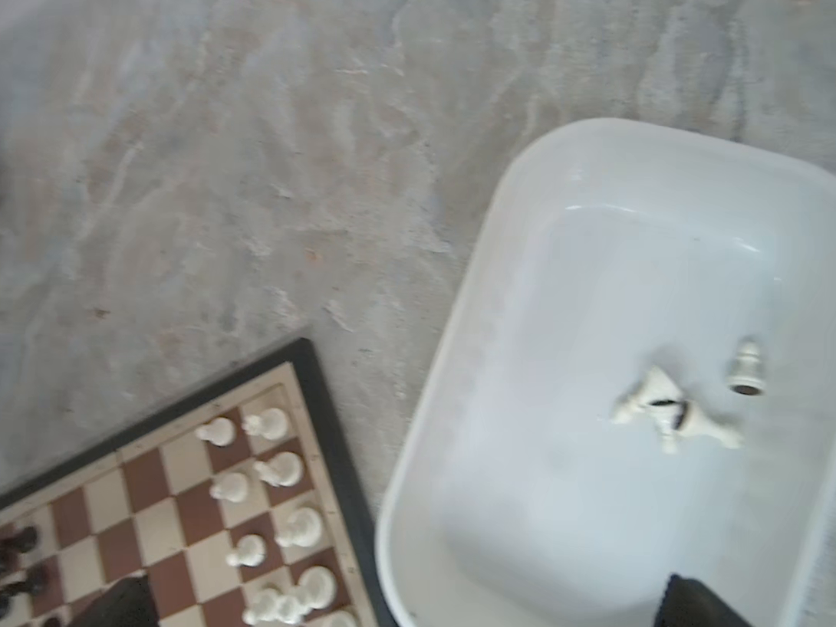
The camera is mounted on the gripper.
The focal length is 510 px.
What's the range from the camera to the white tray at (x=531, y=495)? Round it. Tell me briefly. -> Estimated at 29 cm.
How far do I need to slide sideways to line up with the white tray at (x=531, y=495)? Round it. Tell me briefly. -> For the white tray at (x=531, y=495): 7 cm right.
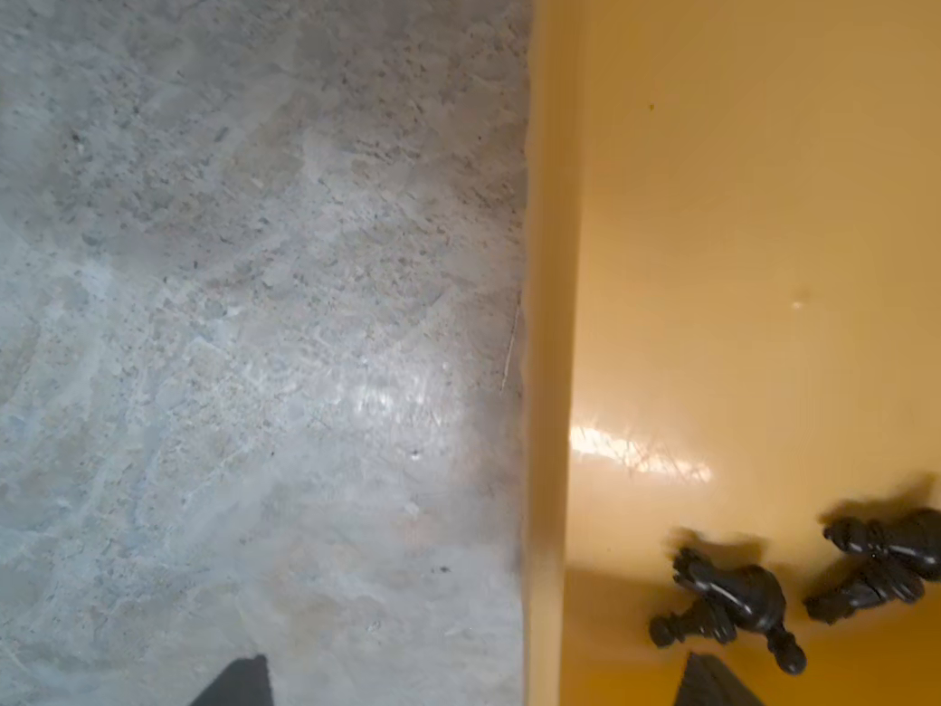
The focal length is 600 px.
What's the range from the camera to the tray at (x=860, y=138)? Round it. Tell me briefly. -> Estimated at 14 cm.
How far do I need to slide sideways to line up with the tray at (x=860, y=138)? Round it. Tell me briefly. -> For the tray at (x=860, y=138): 9 cm right.
